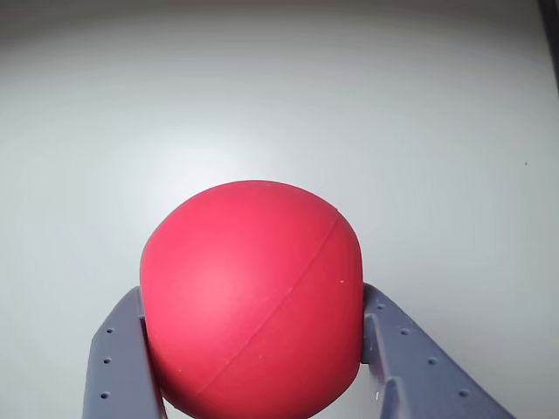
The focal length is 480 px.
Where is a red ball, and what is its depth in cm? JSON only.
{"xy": [251, 277], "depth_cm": 10.3}
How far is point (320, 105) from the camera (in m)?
0.33
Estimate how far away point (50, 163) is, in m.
0.32
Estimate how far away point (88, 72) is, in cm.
33.4
